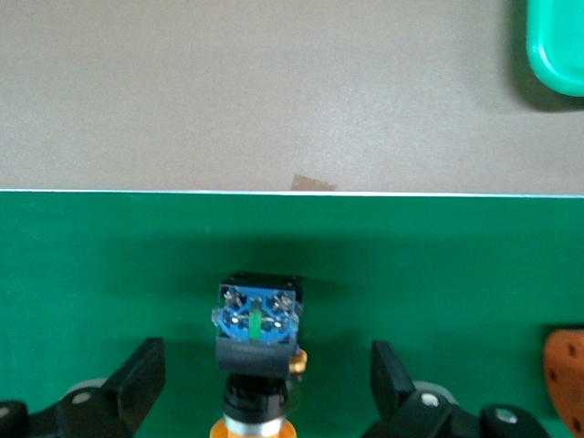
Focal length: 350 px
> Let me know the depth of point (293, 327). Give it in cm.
approx. 13.9 centimetres
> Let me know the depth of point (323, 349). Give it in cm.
approx. 16.8 centimetres
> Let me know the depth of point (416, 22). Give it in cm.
approx. 22.1 centimetres
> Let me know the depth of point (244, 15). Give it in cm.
approx. 23.2 centimetres
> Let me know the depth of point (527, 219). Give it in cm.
approx. 15.6 centimetres
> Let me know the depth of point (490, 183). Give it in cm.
approx. 22.3 centimetres
